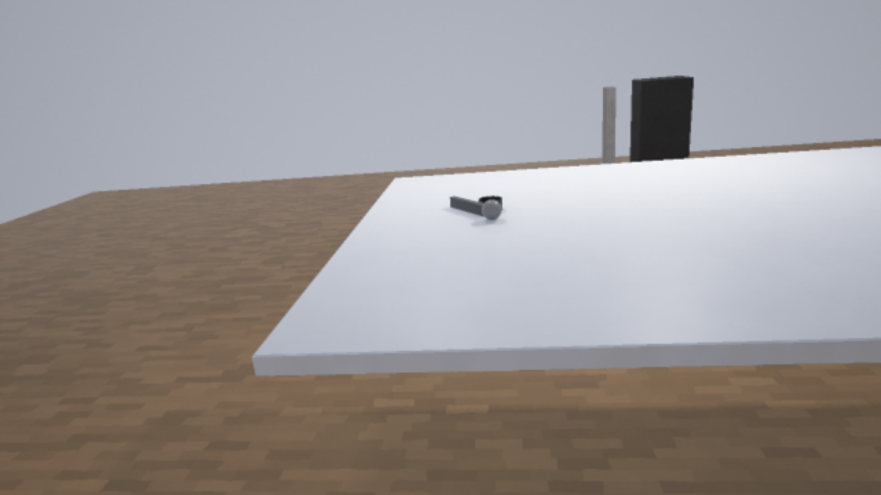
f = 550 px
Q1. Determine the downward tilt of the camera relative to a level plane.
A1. About 19°.

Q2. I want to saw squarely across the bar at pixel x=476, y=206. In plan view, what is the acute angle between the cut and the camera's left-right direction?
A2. About 33°.

